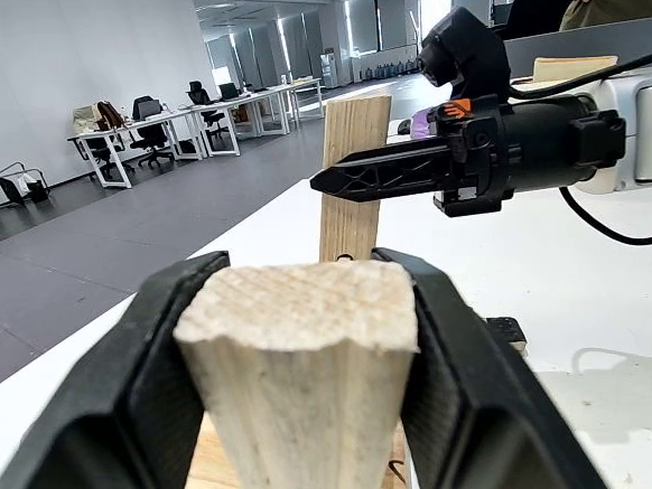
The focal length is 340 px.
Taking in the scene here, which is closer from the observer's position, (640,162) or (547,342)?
(640,162)

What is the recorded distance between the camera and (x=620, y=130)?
17.1 cm

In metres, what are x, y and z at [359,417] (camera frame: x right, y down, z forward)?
(0.006, 0.033, 0.064)

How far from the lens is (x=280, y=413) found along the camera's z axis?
0.064m

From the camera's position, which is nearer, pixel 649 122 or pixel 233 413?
pixel 233 413

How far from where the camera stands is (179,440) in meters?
0.064

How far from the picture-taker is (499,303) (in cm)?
33.8

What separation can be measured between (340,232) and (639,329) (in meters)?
0.276

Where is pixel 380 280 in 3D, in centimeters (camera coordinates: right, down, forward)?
(1.1, 0.7, 7.0)

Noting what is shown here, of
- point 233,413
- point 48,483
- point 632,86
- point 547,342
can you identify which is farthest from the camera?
point 547,342

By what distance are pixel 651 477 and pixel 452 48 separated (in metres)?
0.283

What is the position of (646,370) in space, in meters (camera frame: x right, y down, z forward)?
(0.239, 0.094, 0.251)

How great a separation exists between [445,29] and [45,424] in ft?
0.858

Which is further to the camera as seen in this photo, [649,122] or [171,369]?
[649,122]

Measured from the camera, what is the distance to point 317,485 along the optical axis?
78mm

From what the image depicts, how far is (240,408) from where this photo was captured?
66 millimetres

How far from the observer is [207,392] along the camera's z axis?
66 millimetres

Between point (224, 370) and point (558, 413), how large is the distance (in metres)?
0.054

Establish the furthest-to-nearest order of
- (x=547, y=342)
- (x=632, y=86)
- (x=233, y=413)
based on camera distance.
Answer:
(x=547, y=342), (x=632, y=86), (x=233, y=413)

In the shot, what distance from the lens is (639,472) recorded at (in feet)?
0.641

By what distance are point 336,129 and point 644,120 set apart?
0.519 feet

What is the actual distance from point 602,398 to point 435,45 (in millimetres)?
270

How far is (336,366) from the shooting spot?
5.8 centimetres
